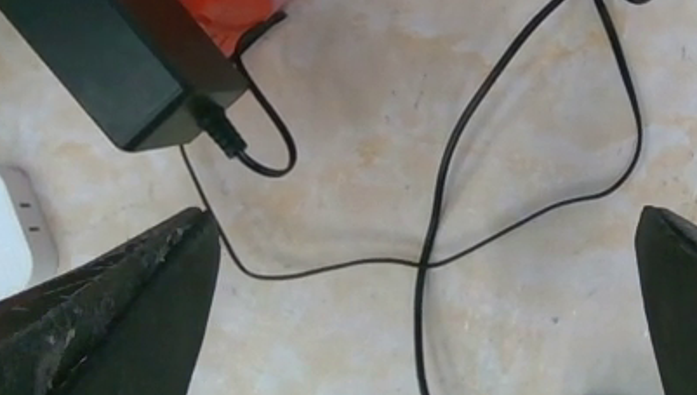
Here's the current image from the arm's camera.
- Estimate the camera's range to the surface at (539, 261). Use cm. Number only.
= 30.2
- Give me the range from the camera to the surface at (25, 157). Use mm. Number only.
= 397
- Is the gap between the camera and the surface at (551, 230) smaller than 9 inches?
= no
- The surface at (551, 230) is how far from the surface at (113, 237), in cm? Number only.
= 20.7
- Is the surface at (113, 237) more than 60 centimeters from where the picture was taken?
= no
